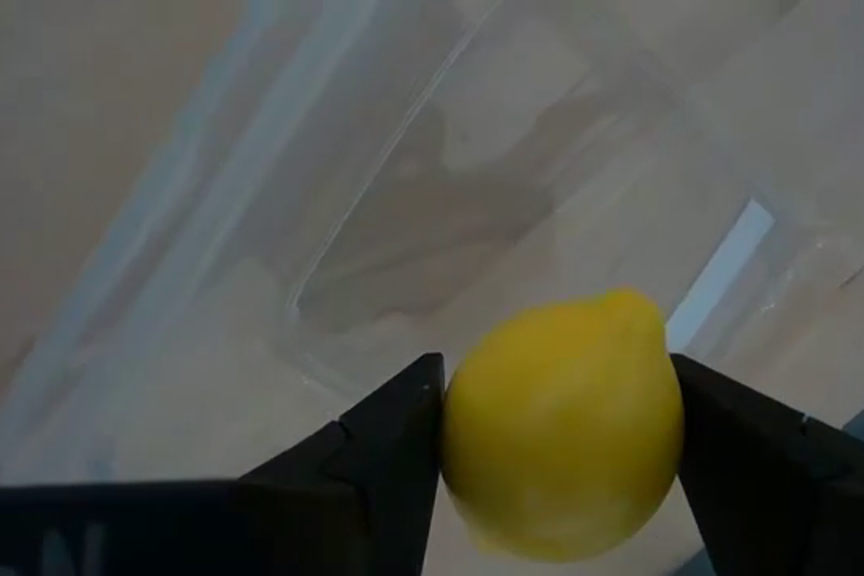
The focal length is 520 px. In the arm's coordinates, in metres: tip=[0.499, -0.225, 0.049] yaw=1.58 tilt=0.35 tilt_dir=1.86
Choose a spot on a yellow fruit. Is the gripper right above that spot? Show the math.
Yellow fruit: pixel (564, 424)
Going straight down, the gripper lands at: (555, 383)
Error right in the picture ≈ -0.010 m
Error up in the picture ≈ 0.004 m
Picture right, in the arm's axes = (cos(yaw), sin(yaw)) = (cos(1.58), sin(1.58)) = (-0.009, 1.000)
Picture up, in the arm's axes = (-sin(yaw), cos(yaw)) = (-1.000, -0.009)
Move = error right × picture right + error up × picture up = -0.010 × (-0.009, 1.000) + 0.004 × (-1.000, -0.009) = (-0.004, -0.010) m
New position = tip + move = (0.499, -0.225) + (-0.004, -0.010) = (0.495, -0.235) m
Length of the move = √((-0.004)² + (-0.010)²) = 0.011 m
Lined up (within 0.02 m)? 0.011 < 0.02, so yes
